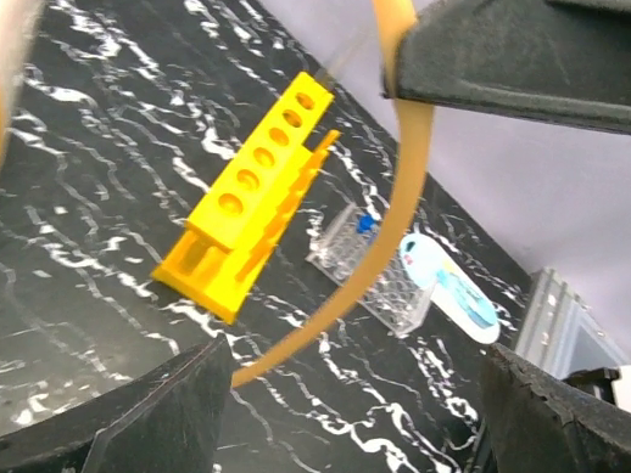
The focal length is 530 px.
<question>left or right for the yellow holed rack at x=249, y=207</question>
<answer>Left, as far as I can tell.</answer>
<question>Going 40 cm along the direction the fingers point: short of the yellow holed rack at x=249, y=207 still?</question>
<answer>no</answer>
